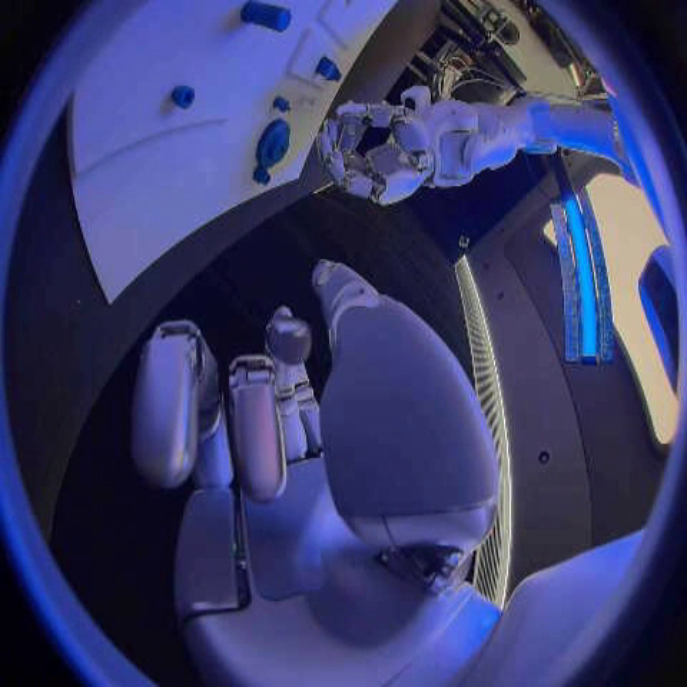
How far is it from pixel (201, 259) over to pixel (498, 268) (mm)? 2666 mm
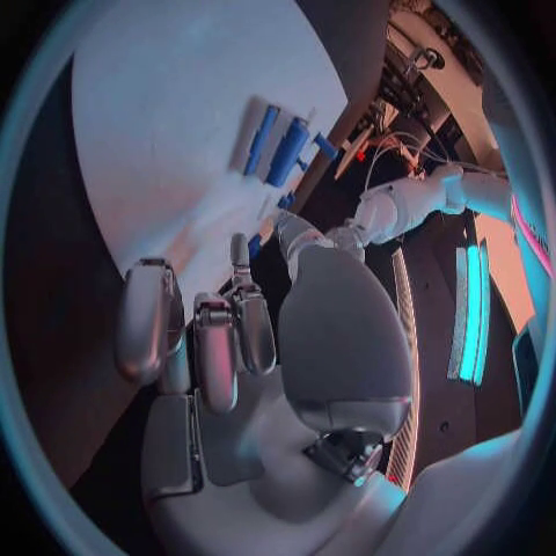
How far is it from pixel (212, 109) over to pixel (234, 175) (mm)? 67 mm
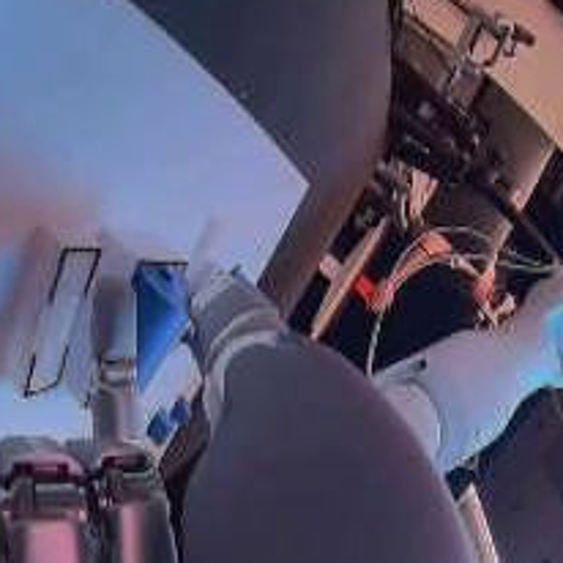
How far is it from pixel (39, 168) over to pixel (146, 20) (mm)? 52 mm
